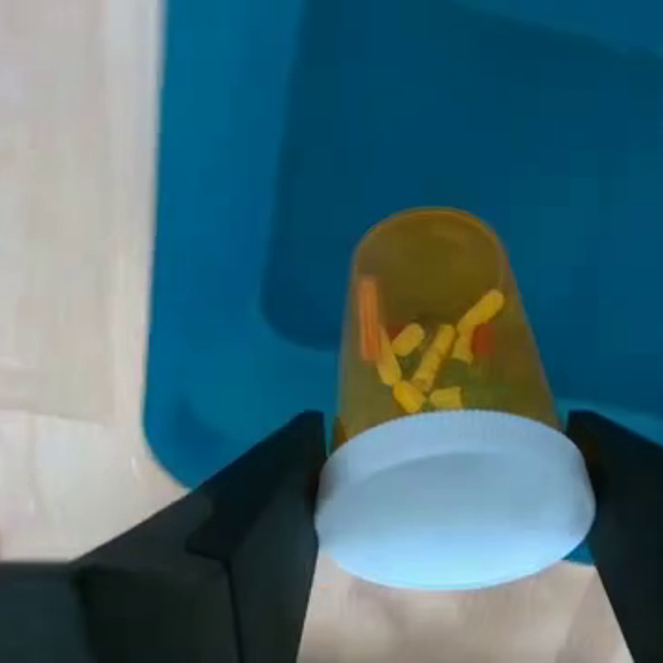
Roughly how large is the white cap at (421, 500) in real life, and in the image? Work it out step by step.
Real size ≈ 4.0 cm
Edge pixels: (319, 500), (593, 500)
Size in the image = 593 - 319 = 274 px
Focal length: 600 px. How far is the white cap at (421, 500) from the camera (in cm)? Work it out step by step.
Depth = focal length · real size / size in the image = 600 · 4.0 / 274 = 8.8 cm
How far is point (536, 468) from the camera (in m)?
0.08
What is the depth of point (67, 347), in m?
0.20
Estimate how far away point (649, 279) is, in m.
0.19
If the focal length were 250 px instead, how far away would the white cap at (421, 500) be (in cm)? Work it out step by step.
Depth = focal length · real size / size in the image = 250 · 4.0 / 274 = 3.6 cm
